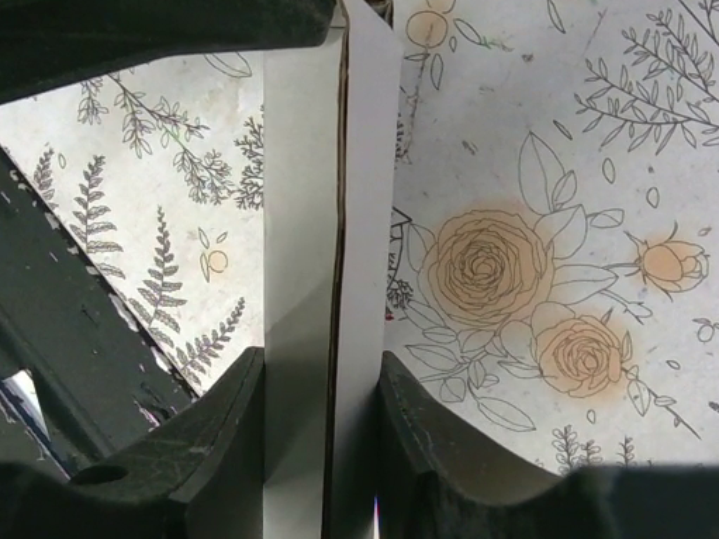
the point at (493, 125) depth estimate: 195 millimetres
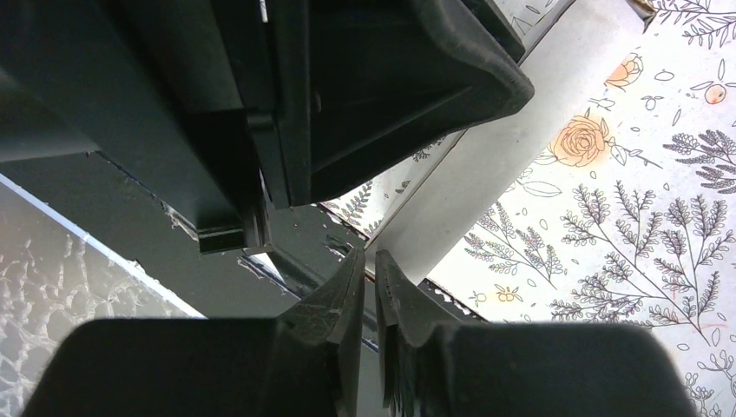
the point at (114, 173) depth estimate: 253 millimetres
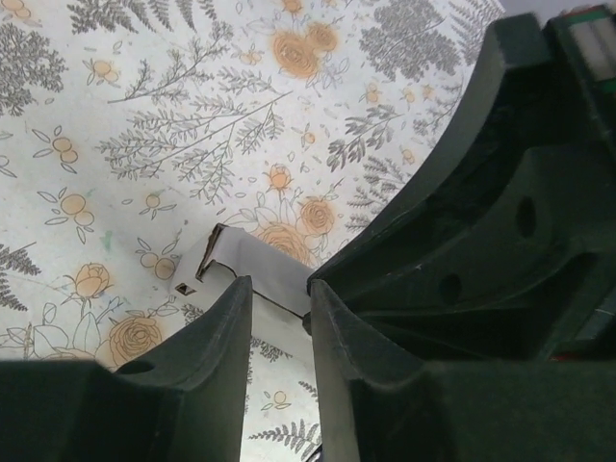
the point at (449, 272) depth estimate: 108 millimetres
